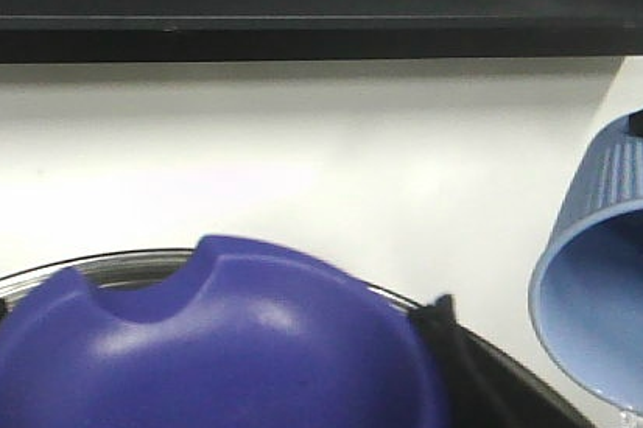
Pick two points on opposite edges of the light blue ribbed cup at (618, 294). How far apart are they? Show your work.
Real size ~ 10.6 cm
Opposite edges: (618, 119), (618, 408)
Apparent size = 408 - 119 = 289 px
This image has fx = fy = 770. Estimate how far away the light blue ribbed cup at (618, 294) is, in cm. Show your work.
Depth = focal length * real size / apparent size = 770 * 10.6 / 289 = 28.2 cm
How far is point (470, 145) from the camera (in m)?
0.490
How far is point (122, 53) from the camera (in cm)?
35.7
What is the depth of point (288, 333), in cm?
9.1
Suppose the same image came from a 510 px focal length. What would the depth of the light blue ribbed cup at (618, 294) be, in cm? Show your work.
Depth = focal length * real size / apparent size = 510 * 10.6 / 289 = 18.7 cm
